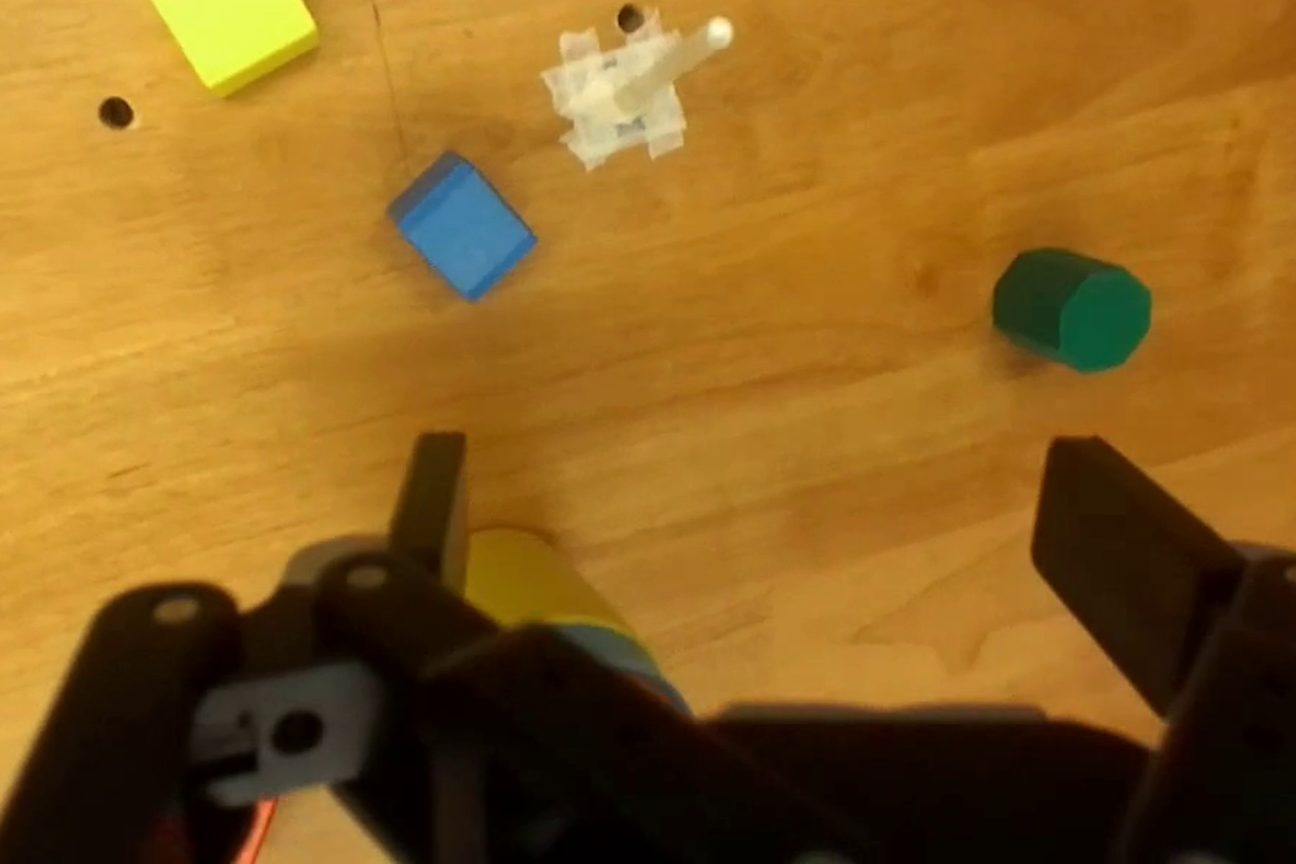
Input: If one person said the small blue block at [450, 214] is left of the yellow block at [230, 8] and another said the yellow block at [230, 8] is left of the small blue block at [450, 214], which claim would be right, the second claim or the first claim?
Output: the second claim
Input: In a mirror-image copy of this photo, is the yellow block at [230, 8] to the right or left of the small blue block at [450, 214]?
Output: right
